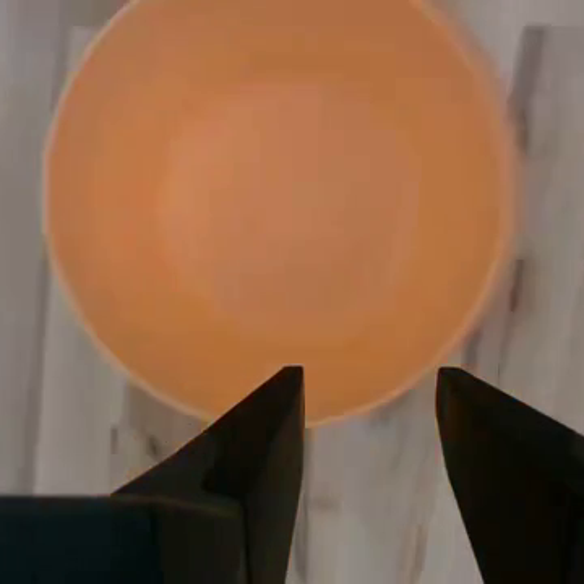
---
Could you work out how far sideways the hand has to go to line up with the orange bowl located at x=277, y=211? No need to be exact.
left by 3 centimeters

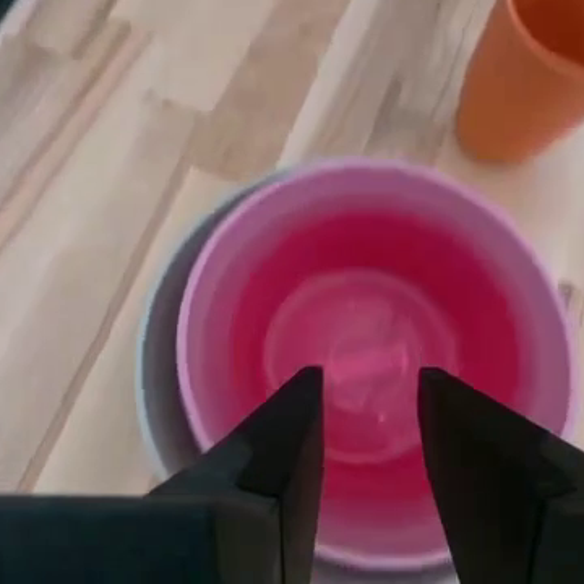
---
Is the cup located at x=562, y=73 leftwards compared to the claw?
no

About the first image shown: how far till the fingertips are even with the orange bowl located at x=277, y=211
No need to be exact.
approximately 16 centimeters

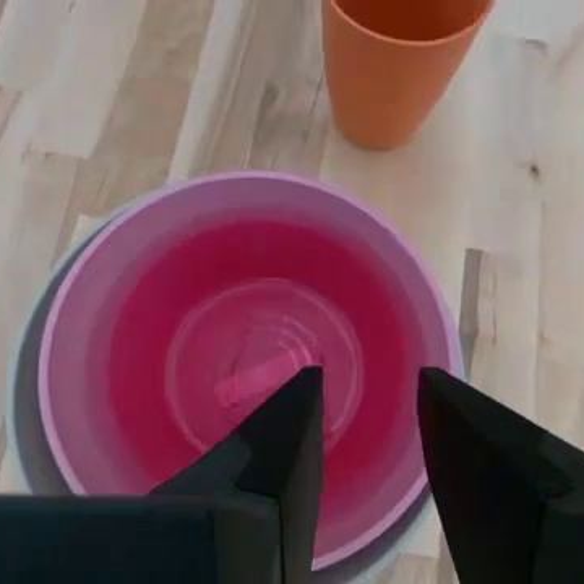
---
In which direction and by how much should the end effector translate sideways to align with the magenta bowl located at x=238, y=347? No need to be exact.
left by 5 centimeters

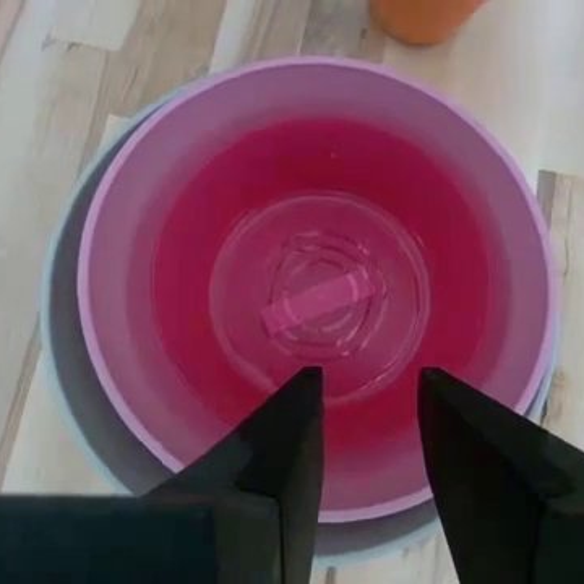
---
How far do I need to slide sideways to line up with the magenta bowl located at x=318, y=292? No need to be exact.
left by 1 centimeter

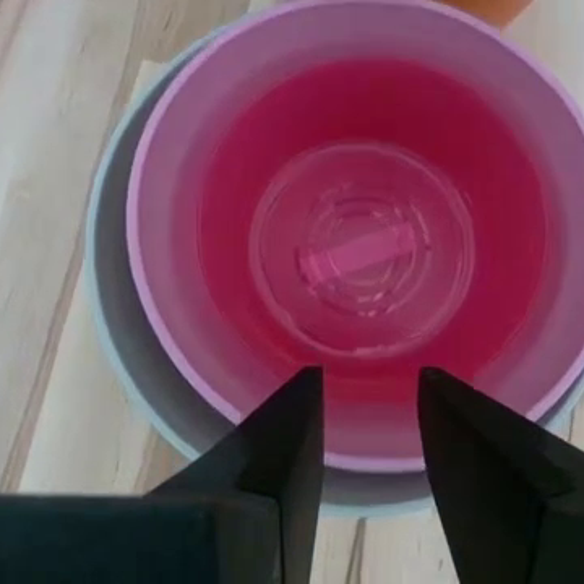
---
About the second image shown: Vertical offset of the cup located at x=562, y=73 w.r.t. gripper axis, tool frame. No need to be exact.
up by 7 centimeters

